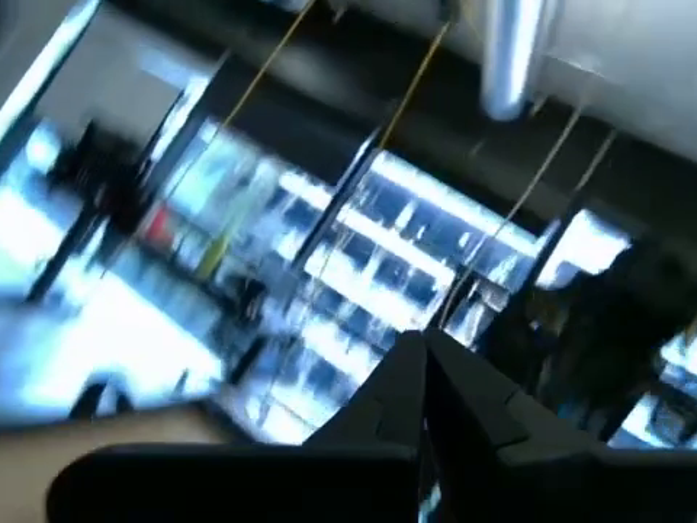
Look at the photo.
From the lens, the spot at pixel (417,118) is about 8.8 ft away.
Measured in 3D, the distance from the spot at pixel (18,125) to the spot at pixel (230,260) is 6.4 ft.
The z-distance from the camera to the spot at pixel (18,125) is 11.1 ft.
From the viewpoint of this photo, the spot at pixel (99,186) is 8.2 ft away.
